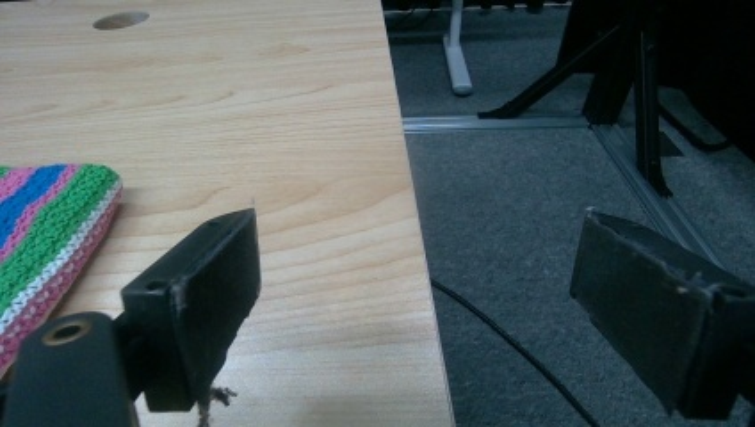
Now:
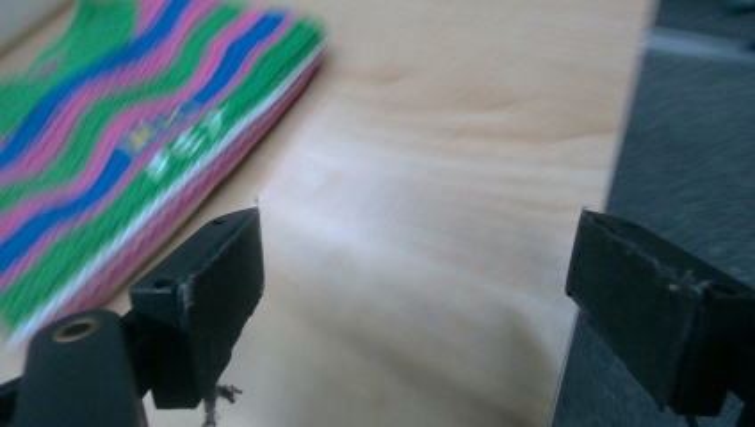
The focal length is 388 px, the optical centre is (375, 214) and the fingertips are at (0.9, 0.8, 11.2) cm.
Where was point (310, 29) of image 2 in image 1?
[100, 172]
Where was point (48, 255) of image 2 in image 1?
out of view
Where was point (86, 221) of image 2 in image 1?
out of view
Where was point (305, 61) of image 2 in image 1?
[102, 203]
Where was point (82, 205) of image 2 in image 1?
out of view
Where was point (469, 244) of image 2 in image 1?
[327, 322]
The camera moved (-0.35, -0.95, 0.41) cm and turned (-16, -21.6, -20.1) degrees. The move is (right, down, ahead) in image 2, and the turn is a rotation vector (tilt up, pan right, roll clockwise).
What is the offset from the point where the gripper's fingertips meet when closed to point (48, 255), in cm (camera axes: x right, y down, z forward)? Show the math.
In image 1: out of view, so can't triangulate
Depth by eye ≈ 12.9 cm
Right of the camera = (x − centre x) × depth / focal length = (48 − 375) × 12.9 / 388 = -10.9 cm
Down from the camera = (y − centre y) × depth / focal length = (255 − 214) × 12.9 / 388 = 1.4 cm
Offset = (right, down, depth) − fingertips = (-10.9, 1.4, 12.9) − (0.9, 0.8, 11.2) = (-11.8, 0.6, 1.7) cm
If I closed now, would that point be between the fingertips? no
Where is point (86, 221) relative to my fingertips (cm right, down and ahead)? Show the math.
In image 1: out of view, so can't triangulate
Depth by eye ≈ 13.6 cm
Right of the camera ≈ -10.3 cm
Down from the camera ≈ 0.2 cm
Offset = (right, down, depth) − fingertips = (-10.3, 0.2, 13.6) − (0.9, 0.8, 11.2) = (-11.2, -0.6, 2.4) cm
If I closed now, would that point be between the fingertips? no
